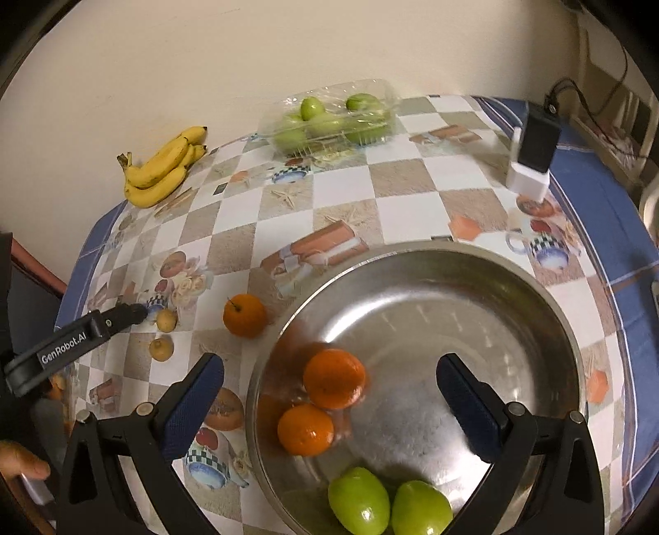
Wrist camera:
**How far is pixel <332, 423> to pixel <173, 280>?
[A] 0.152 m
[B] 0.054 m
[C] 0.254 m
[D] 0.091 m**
C

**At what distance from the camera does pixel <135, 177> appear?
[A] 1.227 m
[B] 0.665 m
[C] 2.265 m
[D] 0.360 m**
D

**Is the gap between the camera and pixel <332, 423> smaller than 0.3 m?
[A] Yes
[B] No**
A

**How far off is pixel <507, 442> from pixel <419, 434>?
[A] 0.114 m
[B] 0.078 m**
A

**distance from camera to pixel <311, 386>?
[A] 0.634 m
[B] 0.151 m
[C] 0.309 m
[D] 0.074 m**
B

